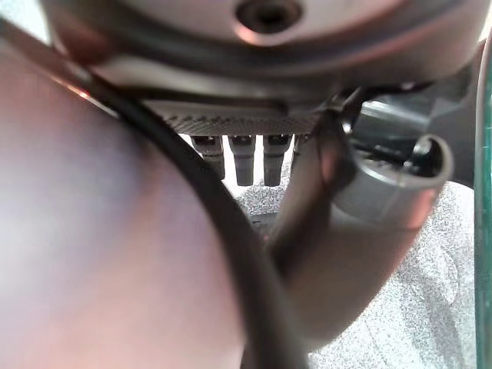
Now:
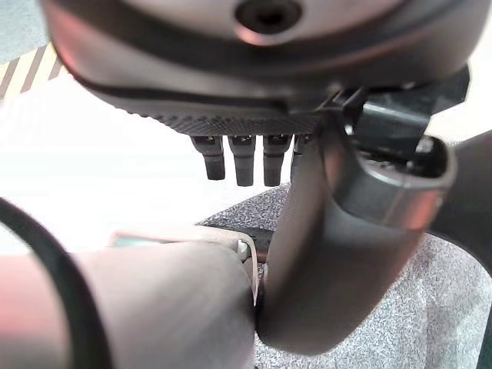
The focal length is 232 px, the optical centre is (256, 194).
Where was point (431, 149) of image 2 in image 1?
on the gripper
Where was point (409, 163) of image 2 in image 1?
on the gripper
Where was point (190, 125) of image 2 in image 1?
on the gripper
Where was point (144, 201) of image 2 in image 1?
hidden
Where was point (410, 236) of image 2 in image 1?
on the gripper
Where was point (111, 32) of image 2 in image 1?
on the gripper
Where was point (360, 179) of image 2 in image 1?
on the gripper
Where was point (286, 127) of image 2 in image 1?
on the gripper
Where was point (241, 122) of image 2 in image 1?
on the gripper
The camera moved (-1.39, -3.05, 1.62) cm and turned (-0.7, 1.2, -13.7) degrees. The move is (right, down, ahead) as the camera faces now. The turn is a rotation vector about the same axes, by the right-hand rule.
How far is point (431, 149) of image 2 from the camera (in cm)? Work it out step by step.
Same point in image 1: it moves with the camera, so can't triangulate
Depth ≈ 6.0 cm
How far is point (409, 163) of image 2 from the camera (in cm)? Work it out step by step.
Same point in image 1: it moves with the camera, so can't triangulate
Depth ≈ 5.9 cm
